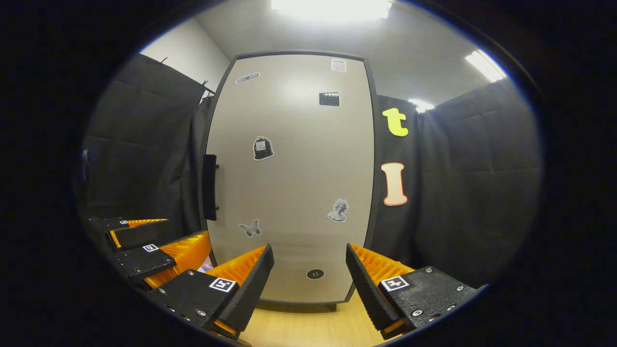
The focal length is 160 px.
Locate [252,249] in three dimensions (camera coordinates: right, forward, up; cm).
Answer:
(-12.1, 27.8, -17.5)

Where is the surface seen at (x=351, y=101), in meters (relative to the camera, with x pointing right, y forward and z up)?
(0.088, 0.281, 0.180)

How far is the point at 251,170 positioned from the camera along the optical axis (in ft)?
0.908

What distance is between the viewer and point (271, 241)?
281 mm

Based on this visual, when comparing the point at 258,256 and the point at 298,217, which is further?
the point at 298,217

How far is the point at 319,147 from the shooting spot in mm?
282

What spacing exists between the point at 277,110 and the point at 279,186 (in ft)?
0.560

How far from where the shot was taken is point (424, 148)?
827mm

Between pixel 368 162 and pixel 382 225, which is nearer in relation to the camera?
pixel 368 162

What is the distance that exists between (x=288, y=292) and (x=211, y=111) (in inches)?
20.82

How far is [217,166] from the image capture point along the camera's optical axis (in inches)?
10.54

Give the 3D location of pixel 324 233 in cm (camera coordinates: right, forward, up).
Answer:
(3.0, 28.7, -12.8)

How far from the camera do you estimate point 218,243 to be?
271 millimetres

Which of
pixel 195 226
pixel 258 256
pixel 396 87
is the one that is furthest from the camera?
pixel 396 87

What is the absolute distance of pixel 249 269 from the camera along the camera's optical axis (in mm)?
98

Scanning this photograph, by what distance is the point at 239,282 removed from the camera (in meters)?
0.075

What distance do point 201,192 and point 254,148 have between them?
14.7 centimetres

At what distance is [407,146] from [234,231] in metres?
1.056

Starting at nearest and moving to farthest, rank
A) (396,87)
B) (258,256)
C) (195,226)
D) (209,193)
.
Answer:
1. (258,256)
2. (209,193)
3. (195,226)
4. (396,87)

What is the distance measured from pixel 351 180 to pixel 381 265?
8.11 inches

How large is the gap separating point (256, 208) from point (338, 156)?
19.1 centimetres

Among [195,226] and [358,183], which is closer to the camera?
[358,183]

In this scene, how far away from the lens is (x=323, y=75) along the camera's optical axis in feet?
0.916
